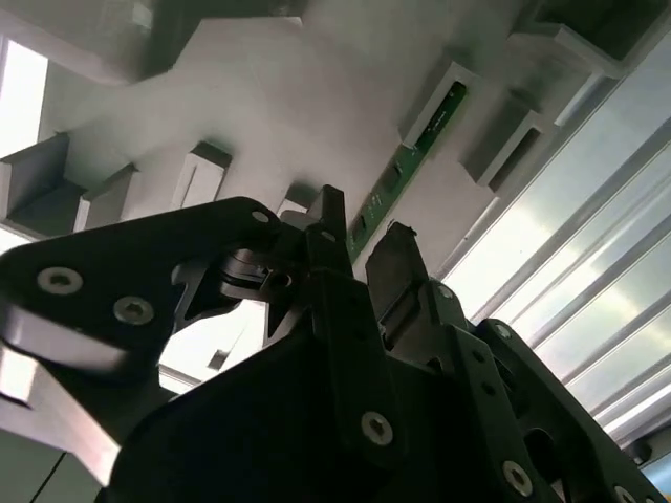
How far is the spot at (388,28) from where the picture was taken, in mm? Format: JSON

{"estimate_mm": 164}

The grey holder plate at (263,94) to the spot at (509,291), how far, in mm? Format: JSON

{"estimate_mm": 169}

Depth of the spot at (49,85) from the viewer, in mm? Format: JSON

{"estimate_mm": 182}

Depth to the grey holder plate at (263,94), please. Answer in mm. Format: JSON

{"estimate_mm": 179}

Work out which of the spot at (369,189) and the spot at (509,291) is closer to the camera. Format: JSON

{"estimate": "spot at (369,189)"}

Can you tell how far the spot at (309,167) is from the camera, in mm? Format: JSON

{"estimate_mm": 195}

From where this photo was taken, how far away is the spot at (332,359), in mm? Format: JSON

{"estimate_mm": 74}

